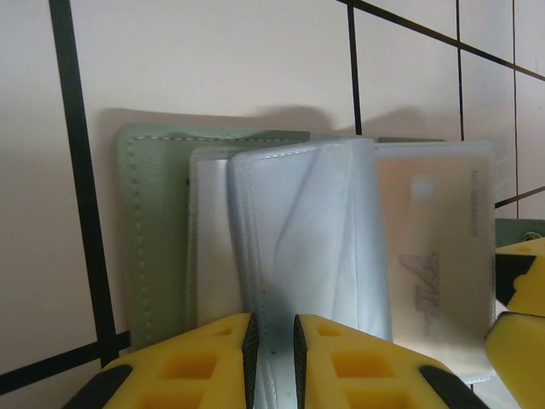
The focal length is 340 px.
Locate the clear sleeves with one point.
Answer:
(306,221)

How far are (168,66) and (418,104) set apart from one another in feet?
0.414

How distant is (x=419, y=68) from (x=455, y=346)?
0.416 feet

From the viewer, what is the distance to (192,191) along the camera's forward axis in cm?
8.7

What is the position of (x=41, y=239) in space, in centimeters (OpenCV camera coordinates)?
(-4.7, 0.7, 6.9)

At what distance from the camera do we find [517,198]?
0.262 metres

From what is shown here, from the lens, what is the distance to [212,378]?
0.061 m

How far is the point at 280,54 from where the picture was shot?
4.24 inches

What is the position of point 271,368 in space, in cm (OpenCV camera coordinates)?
(0.0, 4.6, 9.4)

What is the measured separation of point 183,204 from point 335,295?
0.177ft

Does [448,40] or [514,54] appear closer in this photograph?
[448,40]

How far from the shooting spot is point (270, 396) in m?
0.095

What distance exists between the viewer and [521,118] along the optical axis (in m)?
0.266

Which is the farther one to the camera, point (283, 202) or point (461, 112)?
point (461, 112)

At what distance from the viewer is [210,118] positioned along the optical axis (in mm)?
93

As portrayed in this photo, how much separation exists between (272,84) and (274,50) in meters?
0.011

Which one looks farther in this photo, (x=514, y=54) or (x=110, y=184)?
(x=514, y=54)

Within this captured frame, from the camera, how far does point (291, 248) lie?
9.7cm
